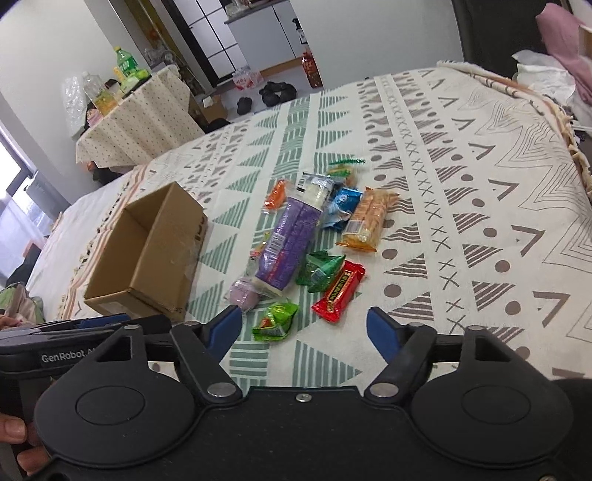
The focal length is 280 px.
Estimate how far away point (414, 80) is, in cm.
51.8
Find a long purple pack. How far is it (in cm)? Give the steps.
Position in the image: (280, 258)
Endpoints: (264, 290), (307, 204)
Apparent span = sqrt((307 - 264)^2 + (290 - 204)^2) = 96 px
Actual span ≈ 10.7 cm
Distance from the camera = focal length * actual span / apparent span = 280 * 10.7 / 96 = 31.2 cm
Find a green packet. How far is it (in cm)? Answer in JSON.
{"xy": [274, 326], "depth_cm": 27.2}
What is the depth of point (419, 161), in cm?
36.9
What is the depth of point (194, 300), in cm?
36.8
